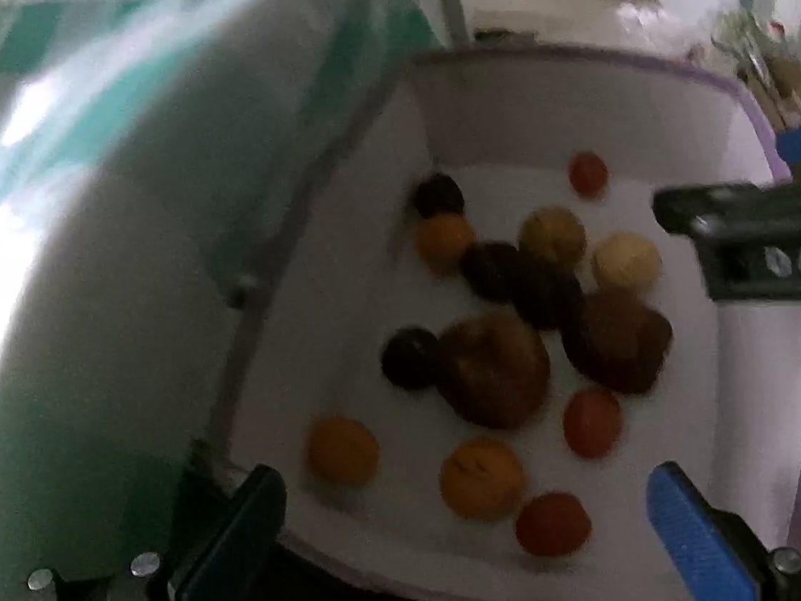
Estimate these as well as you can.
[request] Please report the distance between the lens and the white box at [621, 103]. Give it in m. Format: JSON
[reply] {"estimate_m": 0.278}
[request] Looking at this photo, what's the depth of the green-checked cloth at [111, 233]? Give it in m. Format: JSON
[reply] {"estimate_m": 0.071}
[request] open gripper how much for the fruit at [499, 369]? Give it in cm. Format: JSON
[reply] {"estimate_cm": 5.9}
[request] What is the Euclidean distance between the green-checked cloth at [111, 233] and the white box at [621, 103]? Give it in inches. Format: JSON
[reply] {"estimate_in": 12.6}
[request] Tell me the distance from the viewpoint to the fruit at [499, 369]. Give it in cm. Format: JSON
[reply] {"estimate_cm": 22.6}
